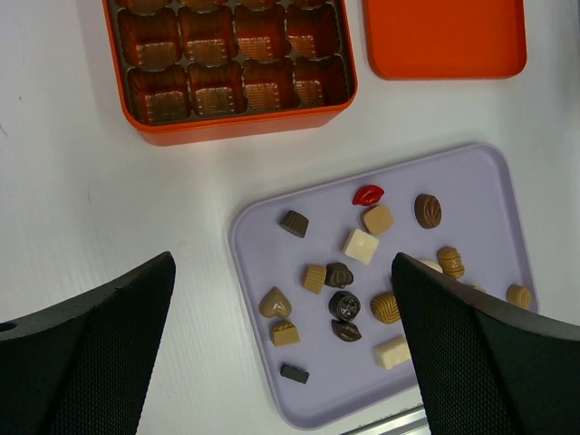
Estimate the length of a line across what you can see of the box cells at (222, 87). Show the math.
Actual span: about 4.7 cm
Edge pixels: (190, 92), (242, 85)
Span in the image = sqrt((242 - 190)^2 + (92 - 85)^2) = 52 px
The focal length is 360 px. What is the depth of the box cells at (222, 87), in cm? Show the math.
Depth = focal length * actual span / span in the image = 360 * 4.7 / 52 = 32.5 cm
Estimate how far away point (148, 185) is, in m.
0.31
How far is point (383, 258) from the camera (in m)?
0.36
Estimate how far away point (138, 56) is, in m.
0.30
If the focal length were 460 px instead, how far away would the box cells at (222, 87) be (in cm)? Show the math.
Depth = focal length * actual span / span in the image = 460 * 4.7 / 52 = 41.6 cm
